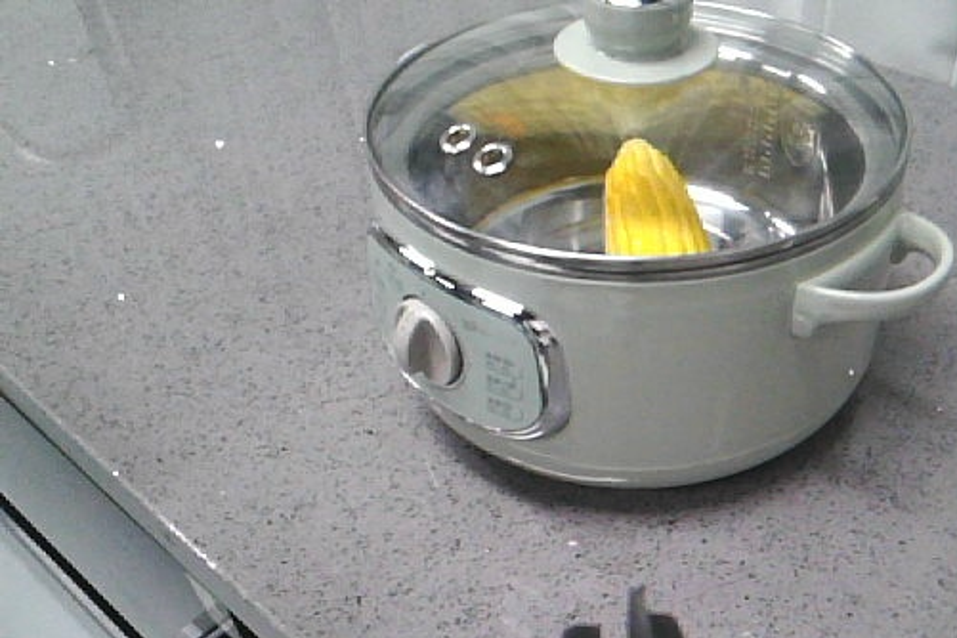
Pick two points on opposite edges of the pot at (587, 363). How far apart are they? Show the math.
Physical span ~ 23.7 cm
Edge pixels: (369, 247), (946, 238)
Apparent span = sqrt((946 - 369)**2 + (247 - 238)**2) = 577 px
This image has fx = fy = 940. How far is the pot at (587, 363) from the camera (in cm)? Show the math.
Depth = focal length * physical span / apparent span = 940 * 23.7 / 577 = 38.6 cm
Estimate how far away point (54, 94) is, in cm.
73.7
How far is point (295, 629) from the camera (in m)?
0.394
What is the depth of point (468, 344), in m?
0.374
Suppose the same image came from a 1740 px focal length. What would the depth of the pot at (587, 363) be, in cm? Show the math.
Depth = focal length * physical span / apparent span = 1740 * 23.7 / 577 = 71.5 cm
